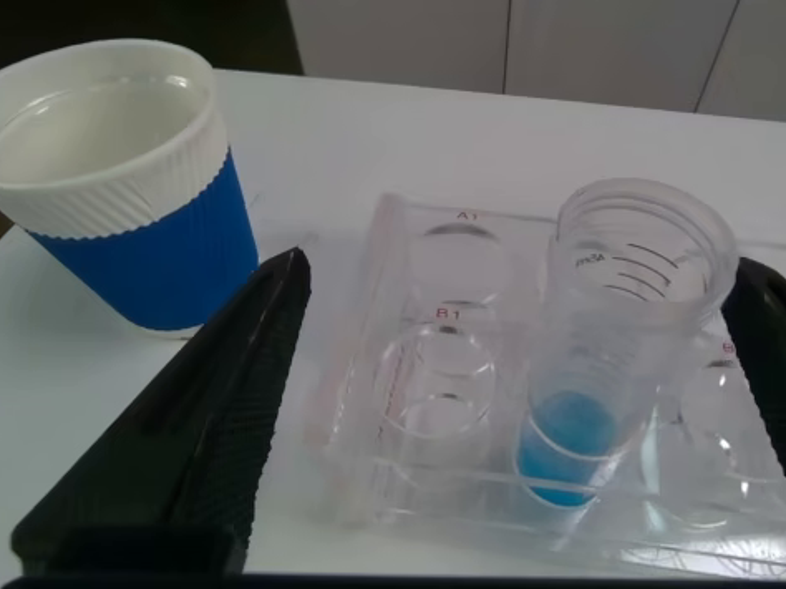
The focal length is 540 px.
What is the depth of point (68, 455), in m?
0.188
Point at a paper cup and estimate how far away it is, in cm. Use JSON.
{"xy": [108, 175], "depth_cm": 14.7}
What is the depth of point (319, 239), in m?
0.250
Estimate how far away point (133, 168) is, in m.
0.149
